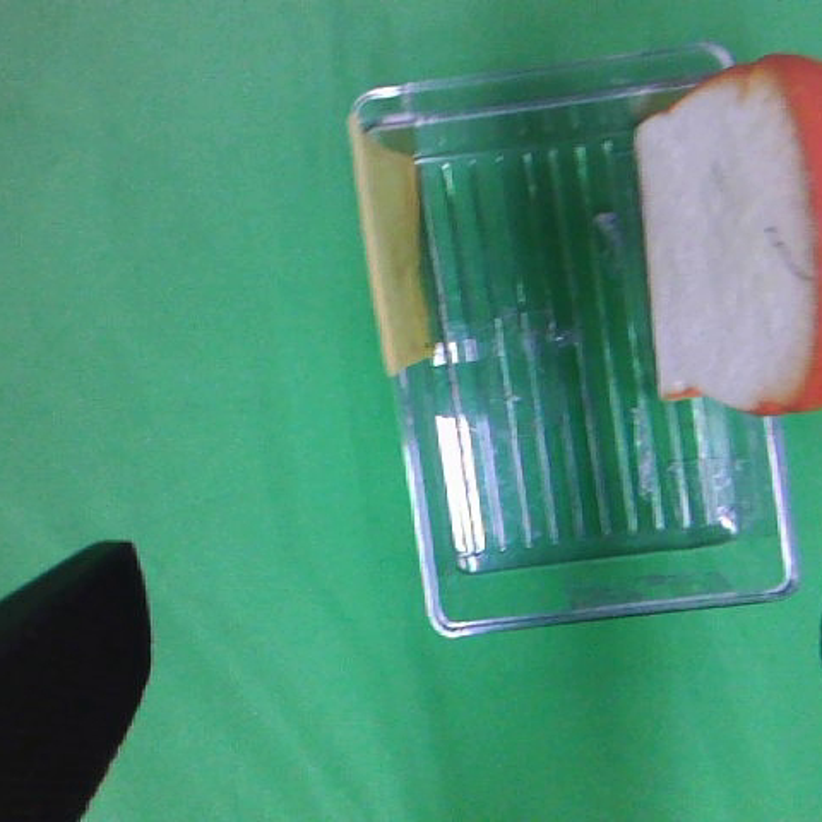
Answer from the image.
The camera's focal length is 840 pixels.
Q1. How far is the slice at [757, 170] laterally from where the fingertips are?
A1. Close to 0.077 meters right.

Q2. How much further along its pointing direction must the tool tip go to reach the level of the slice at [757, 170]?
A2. That'd be 0.137 meters.

